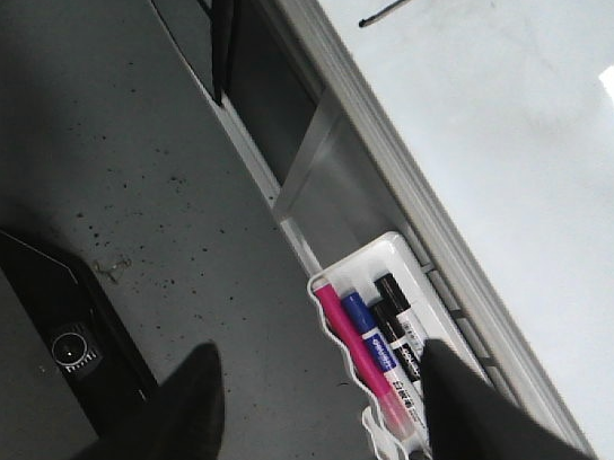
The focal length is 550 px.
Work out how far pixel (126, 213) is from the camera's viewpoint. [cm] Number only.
107

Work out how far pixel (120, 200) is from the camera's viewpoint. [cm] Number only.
107

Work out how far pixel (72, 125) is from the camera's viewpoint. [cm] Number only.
110

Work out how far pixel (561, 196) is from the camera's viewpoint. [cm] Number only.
24

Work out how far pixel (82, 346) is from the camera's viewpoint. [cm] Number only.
83

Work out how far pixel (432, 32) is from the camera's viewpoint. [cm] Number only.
26

